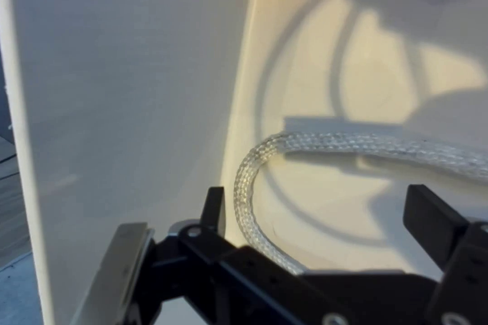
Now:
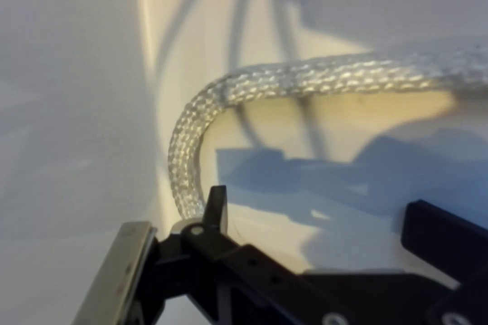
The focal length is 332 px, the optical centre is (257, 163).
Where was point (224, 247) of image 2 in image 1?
on the gripper
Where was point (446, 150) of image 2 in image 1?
out of view
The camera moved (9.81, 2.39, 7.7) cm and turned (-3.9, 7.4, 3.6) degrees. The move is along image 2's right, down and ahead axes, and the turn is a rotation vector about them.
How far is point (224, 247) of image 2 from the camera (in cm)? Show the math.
Same point in image 1: it moves with the camera, so can't triangulate
Depth ≈ 10.4 cm
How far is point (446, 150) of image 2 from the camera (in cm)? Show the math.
Same point in image 1: out of view, so can't triangulate
Depth ≈ 13.6 cm
